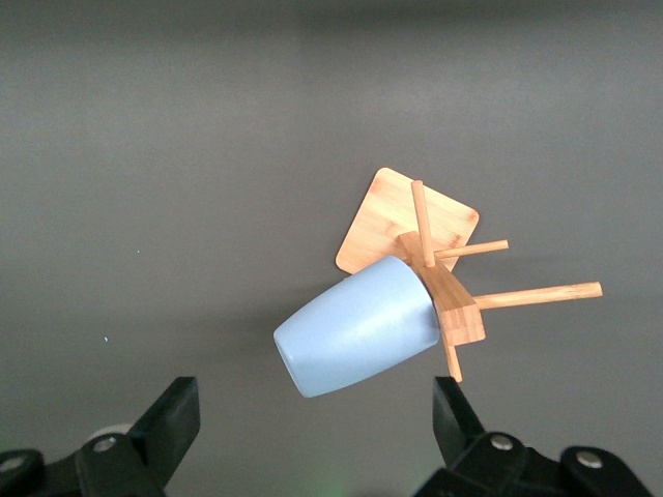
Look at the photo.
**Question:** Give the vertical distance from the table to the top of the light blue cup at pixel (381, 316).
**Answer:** Its top is 0.335 meters up.

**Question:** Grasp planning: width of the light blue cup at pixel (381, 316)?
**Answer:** I'd estimate 0.069 meters.

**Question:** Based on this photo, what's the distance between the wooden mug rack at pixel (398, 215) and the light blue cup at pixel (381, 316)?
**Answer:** 0.316 meters

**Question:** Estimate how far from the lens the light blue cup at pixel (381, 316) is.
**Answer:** Depth: 0.278 meters.

